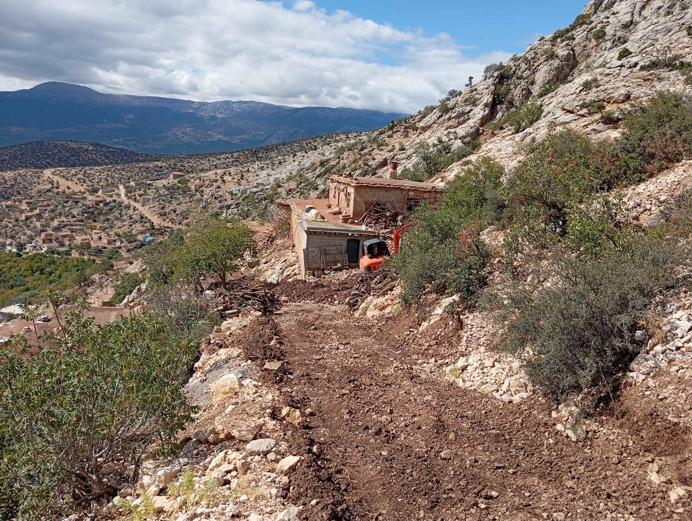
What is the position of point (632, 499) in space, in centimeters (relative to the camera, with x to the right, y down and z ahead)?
(311, 259, 441)

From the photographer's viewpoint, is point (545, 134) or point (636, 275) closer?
point (636, 275)

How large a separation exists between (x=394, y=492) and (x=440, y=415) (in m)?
1.98

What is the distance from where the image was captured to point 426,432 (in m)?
6.27

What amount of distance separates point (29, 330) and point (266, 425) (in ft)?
11.7

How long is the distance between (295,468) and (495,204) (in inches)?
426

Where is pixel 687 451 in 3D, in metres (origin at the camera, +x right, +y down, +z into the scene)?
(3.89, 2.18, 4.61)

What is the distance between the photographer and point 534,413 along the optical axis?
633cm

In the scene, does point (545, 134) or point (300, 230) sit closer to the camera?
point (300, 230)

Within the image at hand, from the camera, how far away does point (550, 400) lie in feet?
21.1

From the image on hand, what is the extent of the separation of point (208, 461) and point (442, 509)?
3.12m

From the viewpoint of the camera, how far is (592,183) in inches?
443

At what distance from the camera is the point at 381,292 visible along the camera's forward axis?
1273 centimetres

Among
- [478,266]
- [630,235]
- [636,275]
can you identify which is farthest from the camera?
[478,266]

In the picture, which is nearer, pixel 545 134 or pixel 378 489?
pixel 378 489

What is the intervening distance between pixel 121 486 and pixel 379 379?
462 cm

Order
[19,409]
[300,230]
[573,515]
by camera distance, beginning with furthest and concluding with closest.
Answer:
[300,230] > [19,409] > [573,515]

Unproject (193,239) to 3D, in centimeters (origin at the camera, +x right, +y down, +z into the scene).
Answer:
(-658, -91, 1747)

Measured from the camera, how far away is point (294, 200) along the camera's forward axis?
2562cm

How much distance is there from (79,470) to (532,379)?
6.68m

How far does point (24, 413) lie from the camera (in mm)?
4922

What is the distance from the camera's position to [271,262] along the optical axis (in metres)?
20.8

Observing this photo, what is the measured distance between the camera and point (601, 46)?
1238 inches
